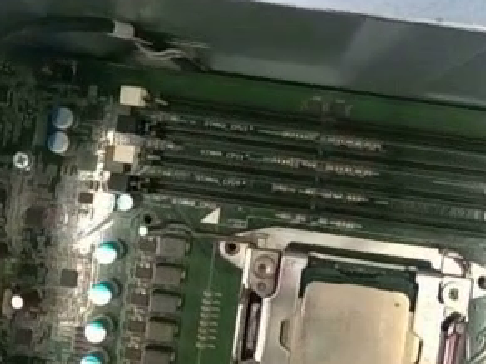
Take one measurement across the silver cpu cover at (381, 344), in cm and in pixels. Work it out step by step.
Actual span ≈ 8.2 cm
Edge pixels: (236, 325), (462, 355)
Span in the image = √((462 − 236)² + (355 − 325)²) = 228 px
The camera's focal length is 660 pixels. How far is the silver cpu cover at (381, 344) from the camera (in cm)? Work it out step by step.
Depth = focal length × actual span ÷ span in the image = 660 × 8.2 ÷ 228 = 23.7 cm
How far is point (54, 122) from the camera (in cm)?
23.9
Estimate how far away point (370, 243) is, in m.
0.24
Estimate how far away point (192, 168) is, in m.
0.24
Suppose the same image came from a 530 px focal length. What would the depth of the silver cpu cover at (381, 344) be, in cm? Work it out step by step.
Depth = focal length × actual span ÷ span in the image = 530 × 8.2 ÷ 228 = 19.1 cm
